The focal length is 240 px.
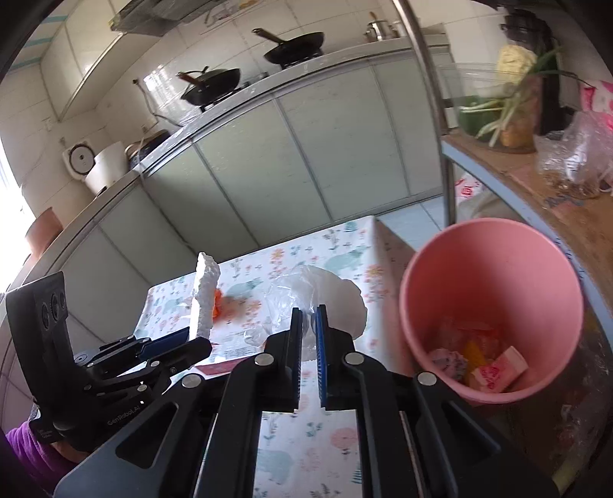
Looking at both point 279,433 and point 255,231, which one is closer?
point 279,433

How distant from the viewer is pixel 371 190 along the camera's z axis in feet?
3.32

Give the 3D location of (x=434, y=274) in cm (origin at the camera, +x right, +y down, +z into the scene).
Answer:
(16.1, 2.7, 26.7)

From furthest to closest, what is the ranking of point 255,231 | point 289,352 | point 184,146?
point 255,231 > point 184,146 > point 289,352

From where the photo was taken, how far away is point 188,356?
0.15 metres

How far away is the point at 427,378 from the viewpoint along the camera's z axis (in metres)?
0.06

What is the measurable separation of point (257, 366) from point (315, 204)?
3.356 feet

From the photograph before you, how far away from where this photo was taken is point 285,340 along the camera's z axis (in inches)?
3.66

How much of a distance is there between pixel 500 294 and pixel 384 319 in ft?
0.76

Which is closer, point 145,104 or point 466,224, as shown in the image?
point 466,224

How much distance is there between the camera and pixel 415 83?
67.6cm

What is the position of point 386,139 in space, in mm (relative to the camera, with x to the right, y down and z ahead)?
(324, -466, 850)

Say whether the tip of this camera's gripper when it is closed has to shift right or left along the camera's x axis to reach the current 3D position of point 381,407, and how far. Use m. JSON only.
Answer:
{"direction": "right", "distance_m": 0.019}

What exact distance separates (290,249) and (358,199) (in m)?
0.76

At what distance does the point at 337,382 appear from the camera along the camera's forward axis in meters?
0.07

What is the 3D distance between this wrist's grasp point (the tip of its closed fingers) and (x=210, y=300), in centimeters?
8.5

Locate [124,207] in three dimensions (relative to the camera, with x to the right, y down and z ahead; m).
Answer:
(-0.819, -0.206, 0.812)

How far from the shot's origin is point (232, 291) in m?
0.37

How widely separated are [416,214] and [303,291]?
3.399 feet

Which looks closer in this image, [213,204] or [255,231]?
[213,204]

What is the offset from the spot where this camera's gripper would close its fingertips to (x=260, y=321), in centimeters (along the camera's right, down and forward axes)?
(-6.2, 5.3, 16.8)

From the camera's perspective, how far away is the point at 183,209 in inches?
41.22

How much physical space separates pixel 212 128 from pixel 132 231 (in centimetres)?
57.0

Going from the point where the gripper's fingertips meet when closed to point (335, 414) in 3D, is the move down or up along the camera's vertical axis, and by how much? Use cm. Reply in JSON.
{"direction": "down", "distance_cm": 11.0}

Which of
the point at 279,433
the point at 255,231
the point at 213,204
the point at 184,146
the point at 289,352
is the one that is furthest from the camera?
the point at 255,231

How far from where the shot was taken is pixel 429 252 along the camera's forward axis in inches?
10.08

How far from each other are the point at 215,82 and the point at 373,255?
1.07 m
